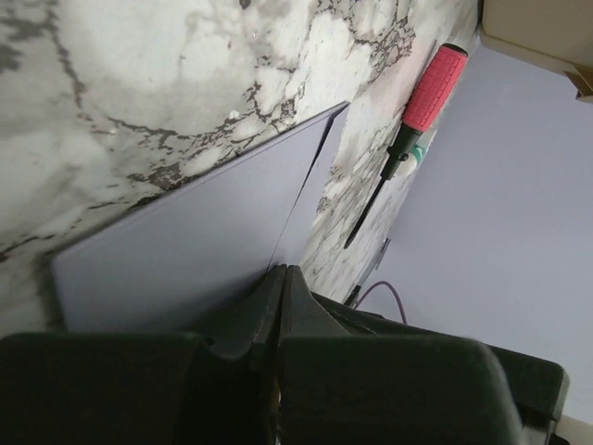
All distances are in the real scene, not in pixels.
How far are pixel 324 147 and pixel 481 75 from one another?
0.68 metres

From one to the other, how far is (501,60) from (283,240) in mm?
698

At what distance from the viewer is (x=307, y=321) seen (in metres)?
0.09

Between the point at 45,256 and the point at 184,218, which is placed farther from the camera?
the point at 184,218

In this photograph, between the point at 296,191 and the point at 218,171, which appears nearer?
the point at 218,171

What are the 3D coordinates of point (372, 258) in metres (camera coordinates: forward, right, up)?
(0.704, 0.140, -0.060)

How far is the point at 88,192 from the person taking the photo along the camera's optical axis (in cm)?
5.1

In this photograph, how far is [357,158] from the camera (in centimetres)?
19.3

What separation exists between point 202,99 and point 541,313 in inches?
36.06

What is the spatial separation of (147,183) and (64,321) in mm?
26

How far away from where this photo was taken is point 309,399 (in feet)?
0.10

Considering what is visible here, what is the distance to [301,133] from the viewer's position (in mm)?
108

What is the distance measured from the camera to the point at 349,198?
0.749 ft

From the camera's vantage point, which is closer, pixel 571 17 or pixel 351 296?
pixel 571 17

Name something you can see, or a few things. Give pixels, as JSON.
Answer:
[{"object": "purple cable", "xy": [385, 284]}]

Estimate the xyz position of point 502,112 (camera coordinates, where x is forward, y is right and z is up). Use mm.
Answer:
(676, 381, 215)

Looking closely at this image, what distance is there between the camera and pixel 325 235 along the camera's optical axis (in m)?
0.21

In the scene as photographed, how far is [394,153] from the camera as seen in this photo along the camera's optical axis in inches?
10.41
